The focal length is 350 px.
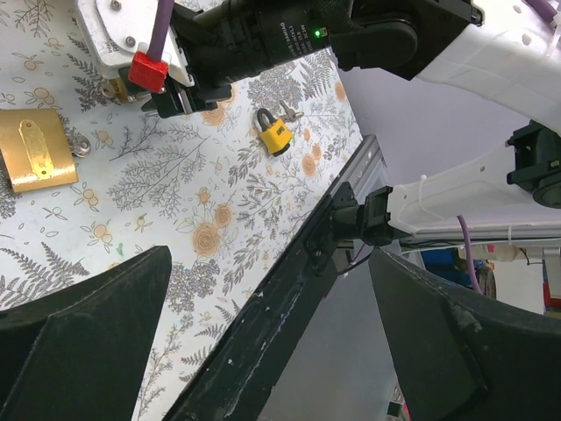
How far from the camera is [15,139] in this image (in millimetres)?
270

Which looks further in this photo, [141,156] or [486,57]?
[141,156]

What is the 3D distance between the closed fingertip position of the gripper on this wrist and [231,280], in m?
0.31

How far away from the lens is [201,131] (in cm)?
43.3

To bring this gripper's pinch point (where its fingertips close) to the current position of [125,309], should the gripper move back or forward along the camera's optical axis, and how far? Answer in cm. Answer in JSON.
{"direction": "back", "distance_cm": 4.4}

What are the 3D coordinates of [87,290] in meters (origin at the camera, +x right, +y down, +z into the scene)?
(-0.051, 0.021, 0.094)

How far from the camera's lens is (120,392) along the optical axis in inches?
4.03

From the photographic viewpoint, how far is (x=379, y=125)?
80.0cm

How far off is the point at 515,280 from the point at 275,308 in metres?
2.61

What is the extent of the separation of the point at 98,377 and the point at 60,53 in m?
0.33

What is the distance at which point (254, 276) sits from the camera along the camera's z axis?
48.2cm

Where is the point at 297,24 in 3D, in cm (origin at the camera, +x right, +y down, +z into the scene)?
(1.7, -13.3, 23.9)

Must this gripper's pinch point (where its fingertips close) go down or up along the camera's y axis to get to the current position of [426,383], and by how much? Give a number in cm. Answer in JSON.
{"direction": "down", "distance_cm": 3.0}

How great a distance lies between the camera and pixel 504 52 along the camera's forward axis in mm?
225

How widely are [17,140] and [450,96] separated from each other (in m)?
0.72

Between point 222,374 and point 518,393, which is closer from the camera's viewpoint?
point 518,393

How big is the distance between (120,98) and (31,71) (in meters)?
0.08

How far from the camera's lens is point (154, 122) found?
0.38m

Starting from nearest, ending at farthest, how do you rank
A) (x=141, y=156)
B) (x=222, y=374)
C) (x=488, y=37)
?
(x=488, y=37) < (x=141, y=156) < (x=222, y=374)

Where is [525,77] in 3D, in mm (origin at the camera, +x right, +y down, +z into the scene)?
(178, -96, 240)

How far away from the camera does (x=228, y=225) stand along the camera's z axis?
1.490ft

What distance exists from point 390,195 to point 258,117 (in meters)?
0.24

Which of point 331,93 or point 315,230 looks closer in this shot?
point 315,230

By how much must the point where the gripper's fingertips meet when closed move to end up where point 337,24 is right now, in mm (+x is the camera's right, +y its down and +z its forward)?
(42, -140, 71)

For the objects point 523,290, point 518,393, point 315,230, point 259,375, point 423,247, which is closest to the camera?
point 518,393

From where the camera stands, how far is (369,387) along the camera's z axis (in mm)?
720

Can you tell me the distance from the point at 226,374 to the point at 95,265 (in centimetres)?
22.0
